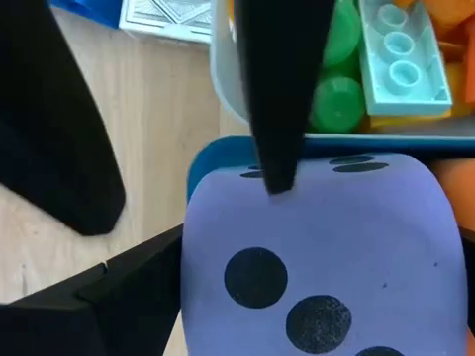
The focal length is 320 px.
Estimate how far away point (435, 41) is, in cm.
13.6
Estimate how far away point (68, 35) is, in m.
0.198
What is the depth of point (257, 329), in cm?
7.7
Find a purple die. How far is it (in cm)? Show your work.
Position in the image: (324, 270)
Endpoints: (182, 255), (462, 255)
Apparent size = 462 - 182 = 280 px
True size ≈ 7.0 cm
Depth = focal length · true size / apparent size = 320 · 7.0 / 280 = 8.0 cm
